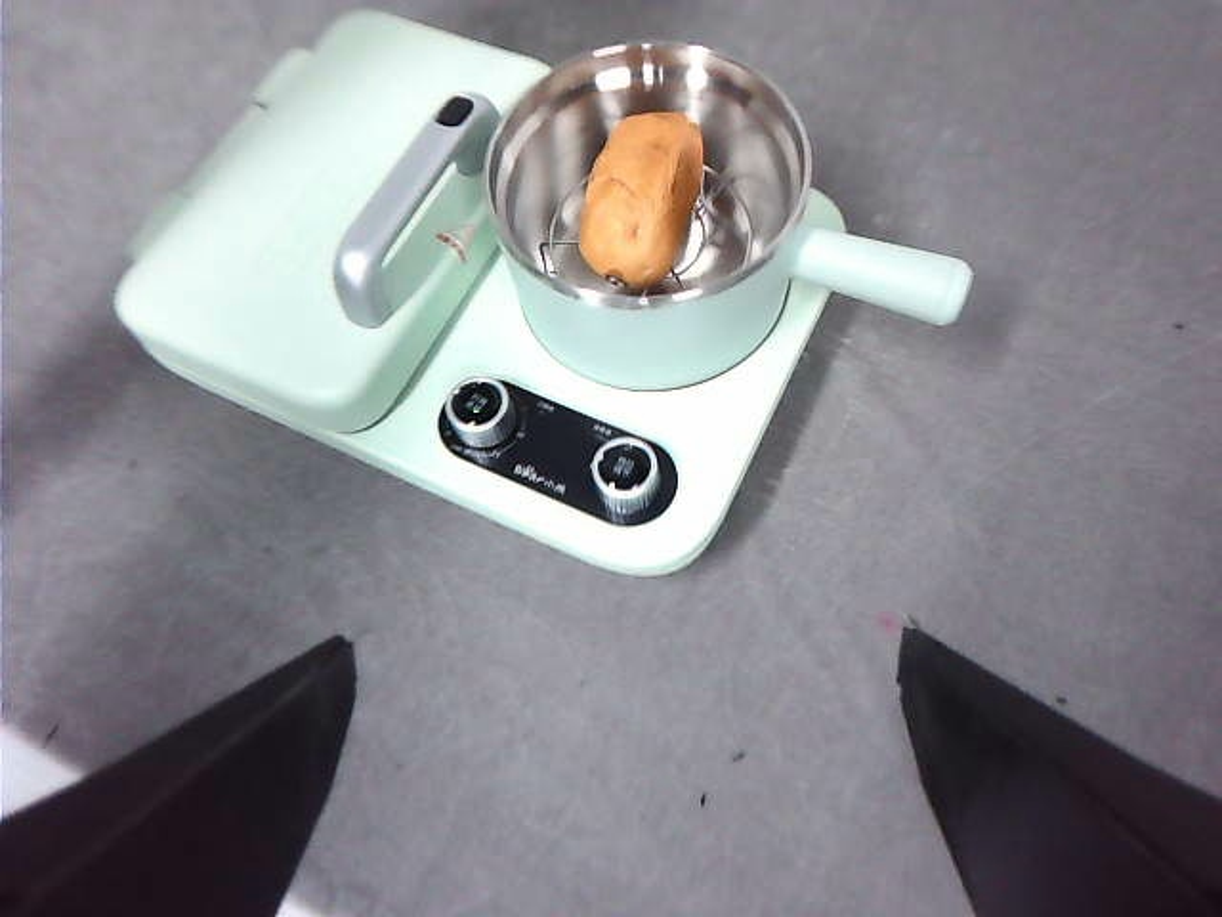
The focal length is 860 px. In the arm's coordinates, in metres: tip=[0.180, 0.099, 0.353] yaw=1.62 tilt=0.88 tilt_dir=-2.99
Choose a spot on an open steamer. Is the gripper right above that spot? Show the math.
Open steamer: pixel (650, 213)
Spot straight below the gripper: (707, 853)
Offset right in the picture ≈ -0.012 m
Offset up in the picture ≈ 0.264 m
Picture right, in the arm's axes = (cos(yaw), sin(yaw)) = (cos(1.62), sin(1.62)) = (-0.049, 0.999)
Picture up, in the arm's axes = (-sin(yaw), cos(yaw)) = (-0.999, -0.049)
Move = offset right × picture right + offset up × picture up = -0.012 × (-0.049, 0.999) + 0.264 × (-0.999, -0.049) = (-0.263, -0.025) m
Goal = tip + move = (0.180, 0.099) + (-0.263, -0.025) = (-0.083, 0.074) m
Length of the move = √((-0.263)² + (-0.025)²) = 0.264 m
Lined up (within 0.02 m)? 0.264 ≥ 0.02, so no
